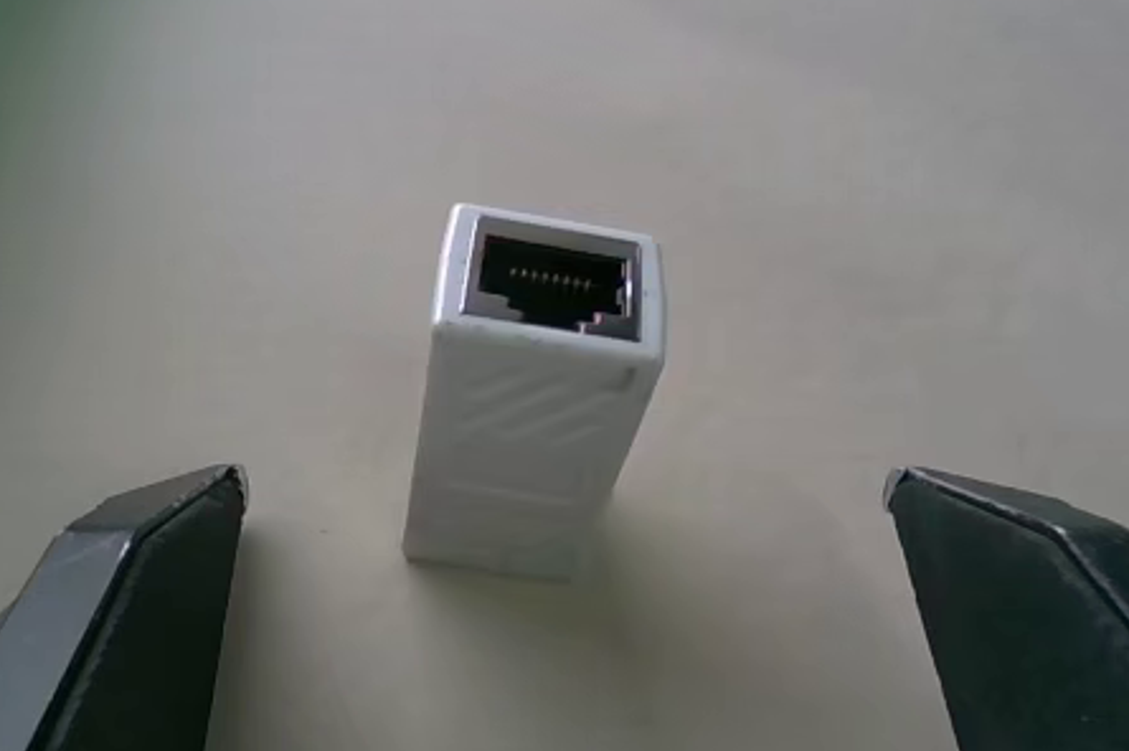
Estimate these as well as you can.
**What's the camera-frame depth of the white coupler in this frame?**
8.7 centimeters.

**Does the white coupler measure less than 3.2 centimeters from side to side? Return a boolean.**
True

